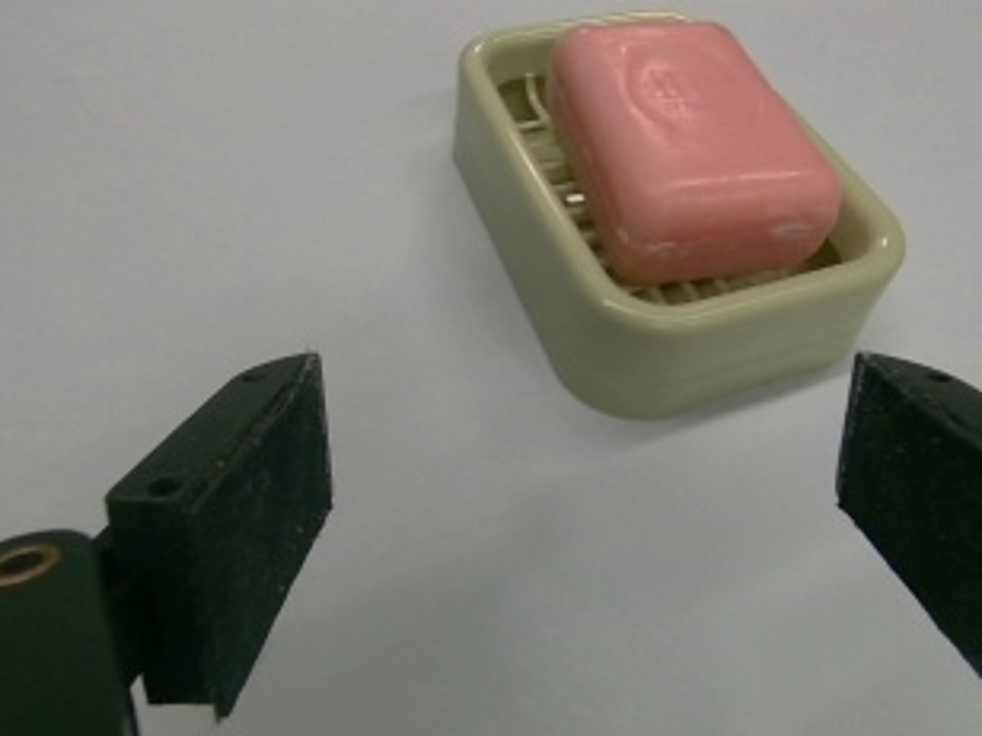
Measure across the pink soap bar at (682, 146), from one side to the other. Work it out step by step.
Actual span ≈ 5.5 cm
Edge pixels: (583, 187), (787, 105)
Span in the image = √((787 - 583)² + (187 - 105)²) = 220 px
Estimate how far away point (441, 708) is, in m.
0.13
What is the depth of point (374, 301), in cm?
18.3
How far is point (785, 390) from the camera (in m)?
0.17
